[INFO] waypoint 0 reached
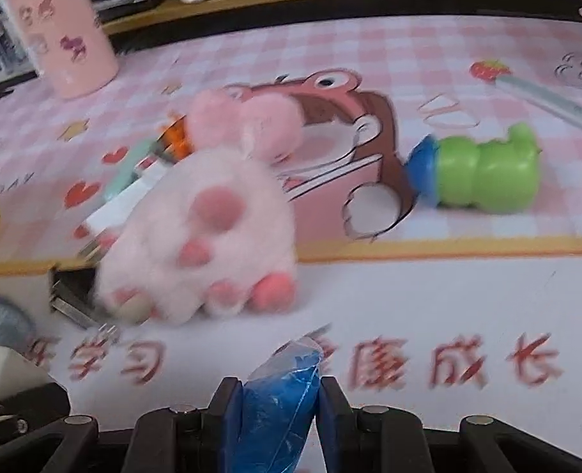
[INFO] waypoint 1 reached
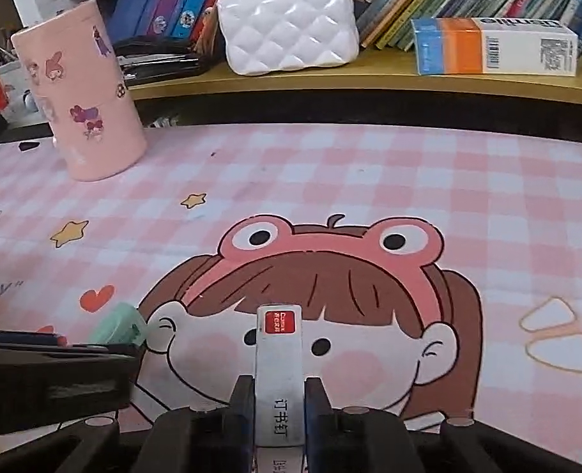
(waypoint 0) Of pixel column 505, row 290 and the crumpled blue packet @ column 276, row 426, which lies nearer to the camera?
The crumpled blue packet @ column 276, row 426
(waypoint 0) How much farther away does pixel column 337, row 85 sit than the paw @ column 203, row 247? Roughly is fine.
190 millimeters
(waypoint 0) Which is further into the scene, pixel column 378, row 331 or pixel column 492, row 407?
Pixel column 378, row 331
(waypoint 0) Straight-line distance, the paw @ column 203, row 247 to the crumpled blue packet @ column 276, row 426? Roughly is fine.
113 millimeters
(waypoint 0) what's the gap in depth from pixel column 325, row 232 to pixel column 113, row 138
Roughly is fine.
141 millimeters
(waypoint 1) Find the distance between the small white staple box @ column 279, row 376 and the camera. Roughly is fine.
132 millimeters
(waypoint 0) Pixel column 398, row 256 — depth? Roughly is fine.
264 millimeters
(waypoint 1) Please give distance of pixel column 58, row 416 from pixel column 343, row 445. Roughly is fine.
93 millimeters
